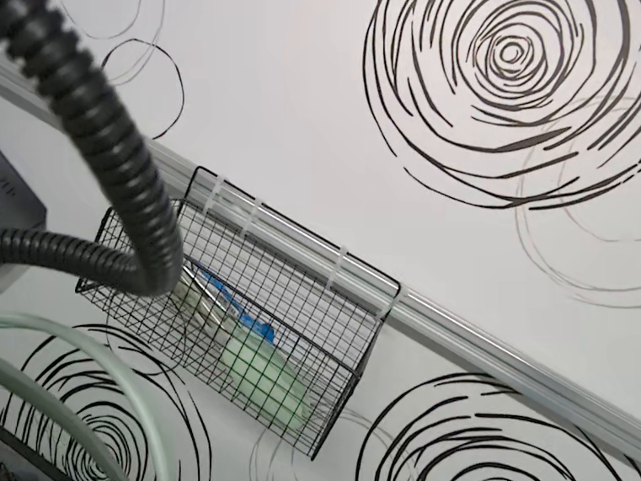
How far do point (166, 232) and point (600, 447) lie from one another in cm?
62.4

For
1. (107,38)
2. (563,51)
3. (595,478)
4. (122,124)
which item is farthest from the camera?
(107,38)

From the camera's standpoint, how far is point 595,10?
55.3cm

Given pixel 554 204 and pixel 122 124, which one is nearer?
pixel 122 124

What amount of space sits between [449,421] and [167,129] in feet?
1.510

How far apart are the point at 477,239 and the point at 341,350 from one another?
0.609ft

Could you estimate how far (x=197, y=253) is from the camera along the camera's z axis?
0.659 metres

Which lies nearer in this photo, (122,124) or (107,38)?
(122,124)

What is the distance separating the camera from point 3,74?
0.679m

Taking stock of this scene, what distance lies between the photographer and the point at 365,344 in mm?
625

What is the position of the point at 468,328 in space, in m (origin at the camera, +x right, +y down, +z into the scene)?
(0.154, 0.088, 0.601)

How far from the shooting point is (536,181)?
0.583 m

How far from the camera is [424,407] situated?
0.643 m

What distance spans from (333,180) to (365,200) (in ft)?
0.136

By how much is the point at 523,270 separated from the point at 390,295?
139 millimetres

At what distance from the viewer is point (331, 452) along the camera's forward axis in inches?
26.68

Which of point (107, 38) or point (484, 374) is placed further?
point (107, 38)

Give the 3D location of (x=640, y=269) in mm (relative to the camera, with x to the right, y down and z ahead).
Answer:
(312, 27, 570)

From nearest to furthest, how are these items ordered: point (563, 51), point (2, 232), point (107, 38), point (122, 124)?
point (122, 124) → point (2, 232) → point (563, 51) → point (107, 38)

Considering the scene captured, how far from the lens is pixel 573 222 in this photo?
0.580 meters

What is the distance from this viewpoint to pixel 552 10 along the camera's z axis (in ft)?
1.842

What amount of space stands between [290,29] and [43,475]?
60.3cm

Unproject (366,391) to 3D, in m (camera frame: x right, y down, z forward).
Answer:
(0.052, 0.165, 0.659)
